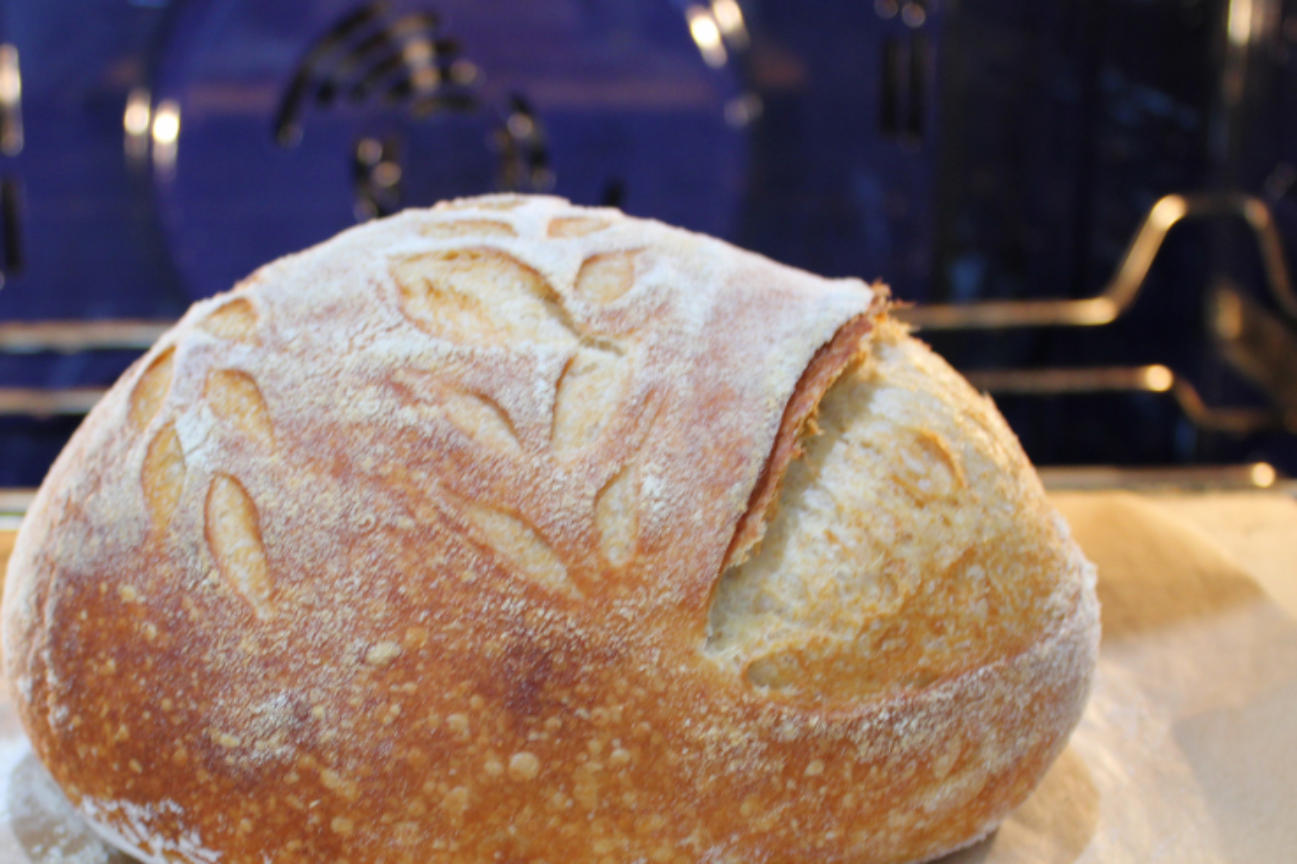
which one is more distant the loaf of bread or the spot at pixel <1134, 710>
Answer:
The spot at pixel <1134, 710>.
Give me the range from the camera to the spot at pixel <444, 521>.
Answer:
0.469 m.
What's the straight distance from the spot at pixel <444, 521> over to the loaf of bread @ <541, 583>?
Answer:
0.023 m.
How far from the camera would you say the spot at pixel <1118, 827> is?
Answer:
0.520 m.
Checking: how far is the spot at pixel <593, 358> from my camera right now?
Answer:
0.486 m.
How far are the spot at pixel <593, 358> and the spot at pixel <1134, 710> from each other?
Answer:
0.174 m.
